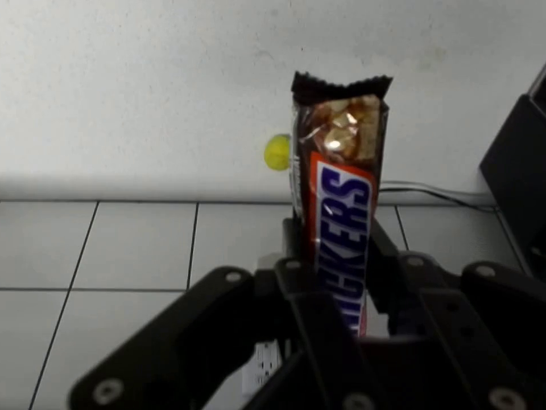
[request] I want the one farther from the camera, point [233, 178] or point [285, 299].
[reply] point [233, 178]
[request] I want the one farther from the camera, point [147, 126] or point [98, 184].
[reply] point [98, 184]
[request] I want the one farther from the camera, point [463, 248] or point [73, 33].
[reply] point [463, 248]
